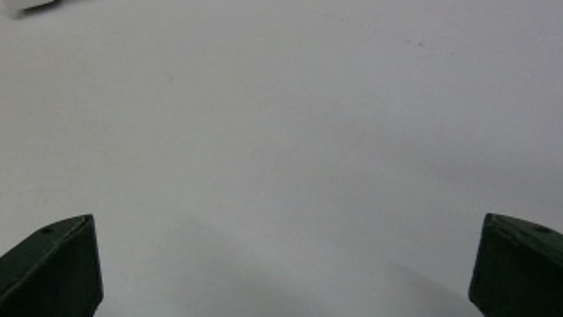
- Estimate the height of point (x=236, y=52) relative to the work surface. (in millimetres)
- 0 millimeters
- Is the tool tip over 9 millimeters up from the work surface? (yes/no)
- Yes
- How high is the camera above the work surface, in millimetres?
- 117 millimeters
